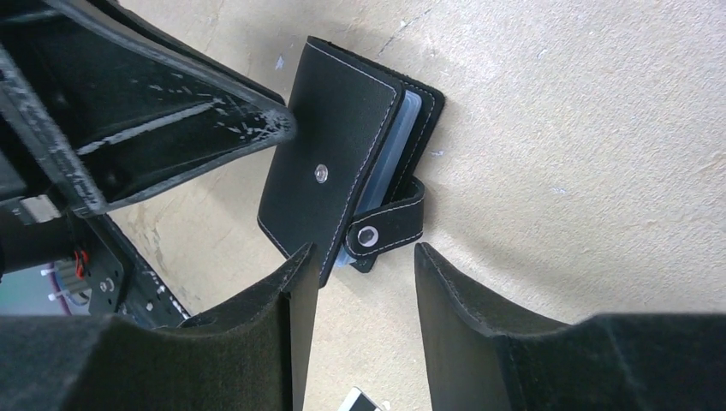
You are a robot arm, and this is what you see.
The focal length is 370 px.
(1) teleop check: sideways distance from claw to the black bifold stitched card holder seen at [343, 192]?
Solution: 1.0cm to the left
(2) From the tips of the fingers, how far forward along the approach axis is the black bifold stitched card holder?
Solution: roughly 2.6cm
